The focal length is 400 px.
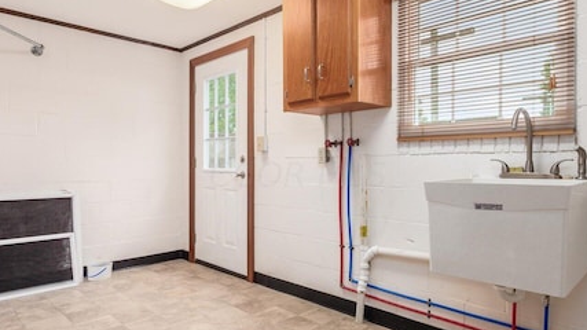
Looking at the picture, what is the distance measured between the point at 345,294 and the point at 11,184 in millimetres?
2923

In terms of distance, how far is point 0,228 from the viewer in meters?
3.22

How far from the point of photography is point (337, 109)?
2.71 metres

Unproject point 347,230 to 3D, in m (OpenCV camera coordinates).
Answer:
(0.38, 0.46, 2.82)

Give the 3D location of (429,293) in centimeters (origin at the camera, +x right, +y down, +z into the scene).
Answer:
(82, 77, 237)

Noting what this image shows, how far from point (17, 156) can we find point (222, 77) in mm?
1922

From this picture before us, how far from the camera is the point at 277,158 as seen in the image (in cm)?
339

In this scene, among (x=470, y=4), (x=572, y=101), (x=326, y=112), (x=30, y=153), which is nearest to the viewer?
(x=572, y=101)

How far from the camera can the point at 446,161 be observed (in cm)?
227

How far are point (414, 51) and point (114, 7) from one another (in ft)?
8.07

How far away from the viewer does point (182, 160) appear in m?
4.52

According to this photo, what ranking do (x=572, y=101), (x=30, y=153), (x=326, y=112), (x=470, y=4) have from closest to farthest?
(x=572, y=101) → (x=470, y=4) → (x=326, y=112) → (x=30, y=153)

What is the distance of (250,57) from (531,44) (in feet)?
7.51

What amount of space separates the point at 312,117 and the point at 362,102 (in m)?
0.75

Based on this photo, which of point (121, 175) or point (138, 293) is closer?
point (138, 293)

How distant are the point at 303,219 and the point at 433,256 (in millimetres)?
1492

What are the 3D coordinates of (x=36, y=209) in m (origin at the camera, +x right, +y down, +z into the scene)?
(-2.19, 0.38, 3.41)

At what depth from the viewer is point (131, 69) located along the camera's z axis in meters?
4.15

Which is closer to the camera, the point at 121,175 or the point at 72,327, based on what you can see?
the point at 72,327

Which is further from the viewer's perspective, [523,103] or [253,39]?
[253,39]

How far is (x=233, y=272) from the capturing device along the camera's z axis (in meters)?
3.80

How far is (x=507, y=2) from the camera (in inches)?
81.6

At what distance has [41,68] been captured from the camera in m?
3.57
